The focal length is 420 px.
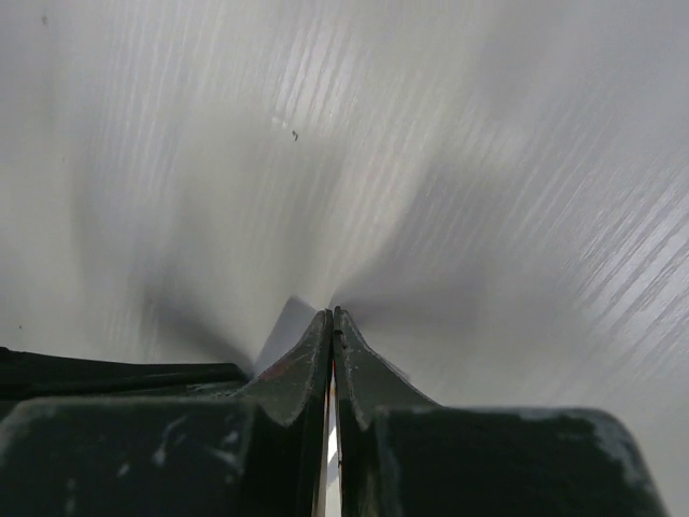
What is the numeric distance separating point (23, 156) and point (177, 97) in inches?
3.82

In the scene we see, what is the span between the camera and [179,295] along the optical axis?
17.8 centimetres

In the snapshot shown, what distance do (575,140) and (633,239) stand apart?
0.03m

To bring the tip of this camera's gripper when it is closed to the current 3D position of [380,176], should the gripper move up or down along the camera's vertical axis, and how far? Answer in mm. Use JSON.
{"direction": "up", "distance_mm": 46}

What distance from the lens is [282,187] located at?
0.469ft

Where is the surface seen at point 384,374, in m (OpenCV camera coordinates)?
(0.009, 0.024, 0.090)

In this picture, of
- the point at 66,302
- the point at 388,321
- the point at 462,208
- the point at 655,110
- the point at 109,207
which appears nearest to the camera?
the point at 655,110

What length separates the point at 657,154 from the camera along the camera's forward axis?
100mm

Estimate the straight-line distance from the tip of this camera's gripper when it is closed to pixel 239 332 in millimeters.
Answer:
45

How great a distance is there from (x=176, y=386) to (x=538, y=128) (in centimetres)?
14.5

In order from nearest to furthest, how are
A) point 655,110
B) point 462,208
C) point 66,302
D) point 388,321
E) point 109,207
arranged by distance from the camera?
point 655,110 → point 462,208 → point 388,321 → point 109,207 → point 66,302

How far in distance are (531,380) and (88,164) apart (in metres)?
0.19

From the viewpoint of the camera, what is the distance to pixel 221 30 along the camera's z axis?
0.441 feet

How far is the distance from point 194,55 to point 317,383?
118 millimetres

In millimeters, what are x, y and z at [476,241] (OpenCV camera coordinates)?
(39, -6, 123)

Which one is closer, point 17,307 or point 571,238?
point 571,238

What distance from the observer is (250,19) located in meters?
0.13

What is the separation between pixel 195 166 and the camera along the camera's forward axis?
0.506 ft

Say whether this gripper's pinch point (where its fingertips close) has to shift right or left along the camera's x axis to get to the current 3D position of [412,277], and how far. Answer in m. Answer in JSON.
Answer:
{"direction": "right", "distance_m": 0.025}

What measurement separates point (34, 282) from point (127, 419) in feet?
0.76

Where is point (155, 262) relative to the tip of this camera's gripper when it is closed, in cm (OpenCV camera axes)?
(-7.6, -2.0, 2.8)

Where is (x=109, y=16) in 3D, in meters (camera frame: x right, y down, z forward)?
(-0.084, -0.088, 0.150)

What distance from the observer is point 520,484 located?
0.099 ft

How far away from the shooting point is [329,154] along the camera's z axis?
133 millimetres

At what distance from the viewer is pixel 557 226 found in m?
0.11

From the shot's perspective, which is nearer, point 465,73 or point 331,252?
point 465,73
